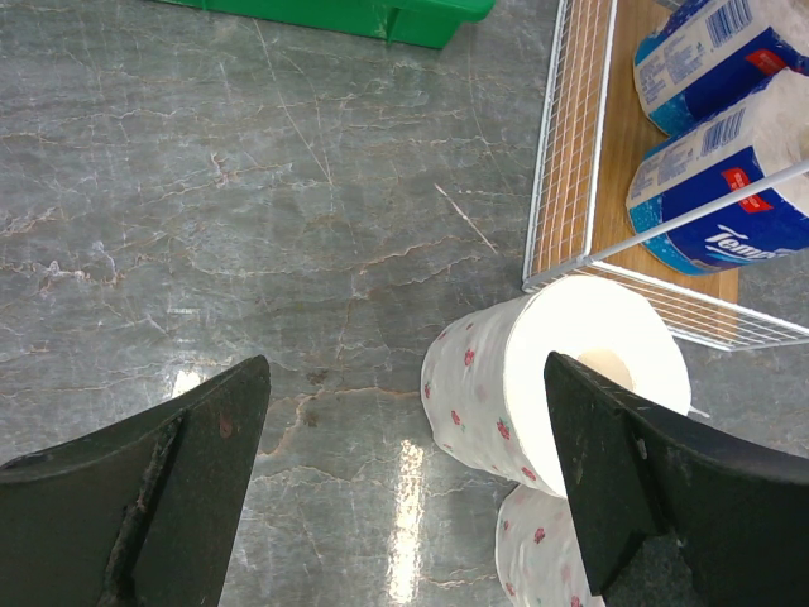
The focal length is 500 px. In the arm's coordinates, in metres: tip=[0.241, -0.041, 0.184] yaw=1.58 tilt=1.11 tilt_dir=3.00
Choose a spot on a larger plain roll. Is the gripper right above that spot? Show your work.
Larger plain roll: at (484, 366)
Going straight down, the gripper lands at: (330, 390)
Gap right in the picture ≈ 0.062 m
Gap up in the picture ≈ 0.008 m
Picture right, in the arm's axes = (cos(yaw), sin(yaw)) = (cos(1.58), sin(1.58)) = (-0.009, 1.000)
Picture up, in the arm's axes = (-sin(yaw), cos(yaw)) = (-1.000, -0.009)
Move = gap right × picture right + gap up × picture up = 0.062 × (-0.009, 1.000) + 0.008 × (-1.000, -0.009) = (-0.009, 0.062) m
Target = tip + move = (0.241, -0.041) + (-0.009, 0.062) = (0.232, 0.021) m
Length of the move = √((-0.009)² + 0.062²) = 0.063 m
Lined up (within 0.02 m)? 0.063 ≥ 0.02, so no
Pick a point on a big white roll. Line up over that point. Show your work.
Big white roll: at (537, 557)
Going straight down, the gripper lands at: (330, 390)
Gap right in the picture ≈ 0.114 m
Gap up in the picture ≈ -0.096 m
Picture right, in the arm's axes = (cos(yaw), sin(yaw)) = (cos(1.58), sin(1.58)) = (-0.009, 1.000)
Picture up, in the arm's axes = (-sin(yaw), cos(yaw)) = (-1.000, -0.009)
Move = gap right × picture right + gap up × picture up = 0.114 × (-0.009, 1.000) + (-0.096) × (-1.000, -0.009) = (0.095, 0.115) m
Target = tip + move = (0.241, -0.041) + (0.095, 0.115) = (0.336, 0.074) m
Length of the move = √(0.095² + 0.115²) = 0.149 m
Lined up to begin with (within 0.02 m)? 0.149 ≥ 0.02, so no
